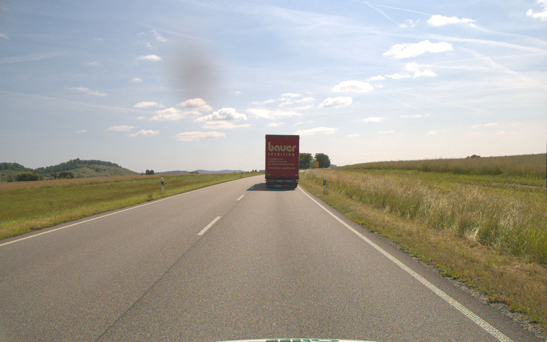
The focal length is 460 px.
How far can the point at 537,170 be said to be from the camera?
23.9 meters

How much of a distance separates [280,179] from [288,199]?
17.4 metres

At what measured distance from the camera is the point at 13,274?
6836 millimetres

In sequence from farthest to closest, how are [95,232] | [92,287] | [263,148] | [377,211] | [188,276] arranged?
1. [263,148]
2. [377,211]
3. [95,232]
4. [188,276]
5. [92,287]

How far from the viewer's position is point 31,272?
690cm

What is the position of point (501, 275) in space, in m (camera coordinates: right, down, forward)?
(3.27, 1.50, 6.74)

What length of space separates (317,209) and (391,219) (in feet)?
14.1

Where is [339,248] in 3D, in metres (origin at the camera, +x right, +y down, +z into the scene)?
(1.20, 1.50, 8.95)

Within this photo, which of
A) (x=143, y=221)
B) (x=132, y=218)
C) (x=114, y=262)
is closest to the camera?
(x=114, y=262)

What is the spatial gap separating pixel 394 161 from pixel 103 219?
48.1 metres

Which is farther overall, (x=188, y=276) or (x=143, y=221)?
(x=143, y=221)

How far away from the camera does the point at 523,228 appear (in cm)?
887

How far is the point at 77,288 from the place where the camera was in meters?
5.97

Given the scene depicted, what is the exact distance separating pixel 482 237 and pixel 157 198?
58.8 ft

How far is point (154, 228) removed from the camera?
11883 millimetres

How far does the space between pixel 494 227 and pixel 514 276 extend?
3.34 m

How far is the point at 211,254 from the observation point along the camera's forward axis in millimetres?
8132

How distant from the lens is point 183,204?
19544mm

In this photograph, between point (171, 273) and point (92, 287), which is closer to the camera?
point (92, 287)

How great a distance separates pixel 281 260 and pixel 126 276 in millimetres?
2487

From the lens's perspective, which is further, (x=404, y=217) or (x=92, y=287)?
(x=404, y=217)

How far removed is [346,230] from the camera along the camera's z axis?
38.3 ft

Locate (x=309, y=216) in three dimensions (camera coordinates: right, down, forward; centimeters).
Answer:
(104, 151, 1509)
